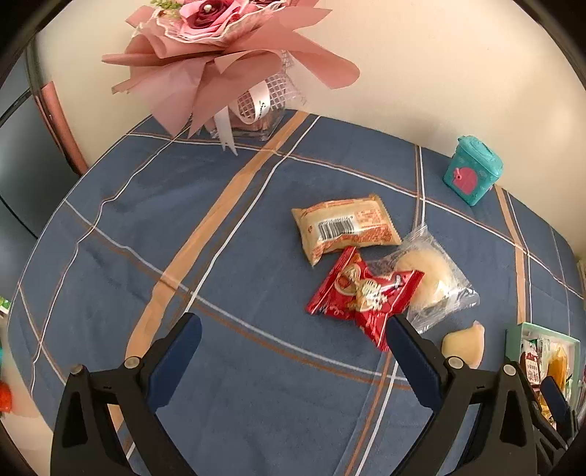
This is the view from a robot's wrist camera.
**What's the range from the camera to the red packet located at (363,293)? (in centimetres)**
The distance from the camera to the red packet located at (363,293) is 15.6 cm.

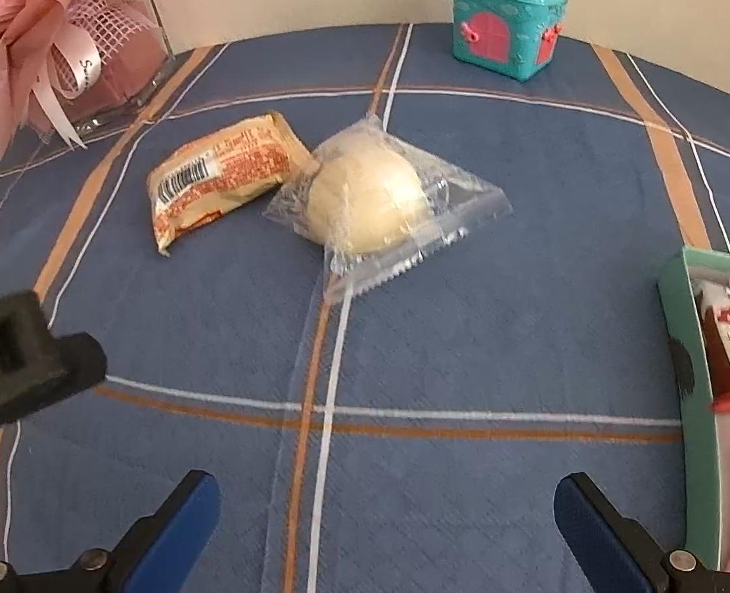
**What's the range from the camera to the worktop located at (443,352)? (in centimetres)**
The distance from the camera to the worktop located at (443,352) is 16.7 cm.

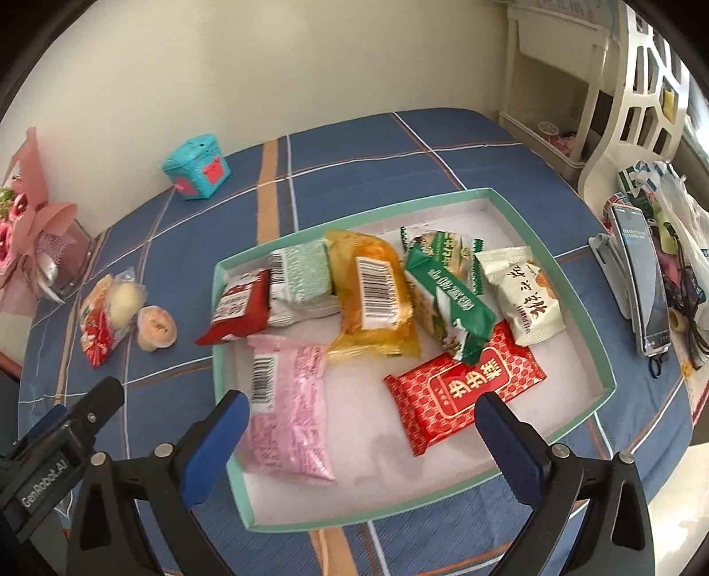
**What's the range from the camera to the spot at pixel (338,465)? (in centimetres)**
The distance from the camera to the spot at pixel (338,465) is 16.6 cm.

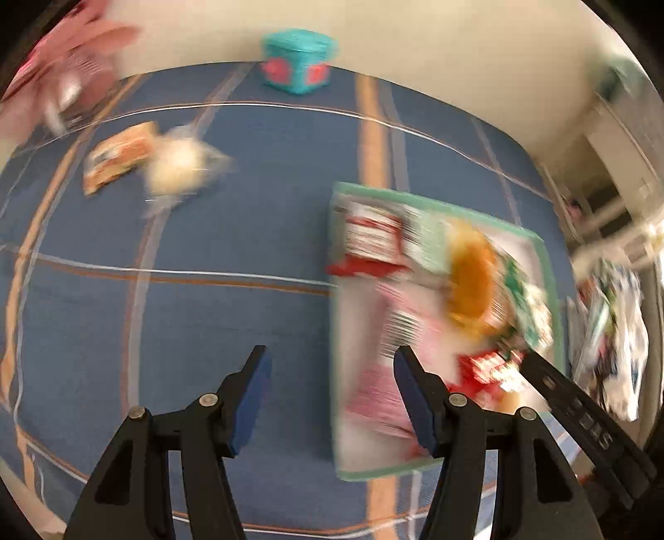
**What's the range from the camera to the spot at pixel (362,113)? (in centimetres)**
The distance from the camera to the spot at pixel (362,113) is 27.8 cm.

